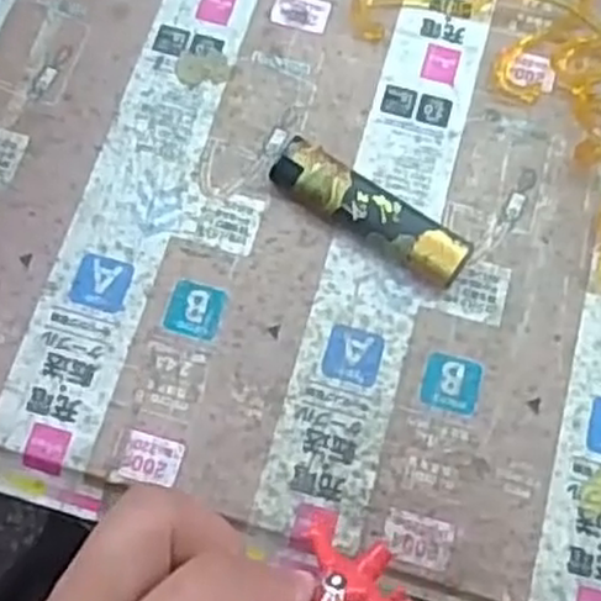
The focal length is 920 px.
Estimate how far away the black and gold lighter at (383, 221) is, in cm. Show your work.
Edge pixels: (278, 155), (460, 271)
Real size ≈ 8.1 cm
Size in pixels = √((460 − 278)² + (271 − 155)²) = 216 px
Distance = focal length × real size / size in pixels = 920 × 8.1 / 216 = 34.5 cm
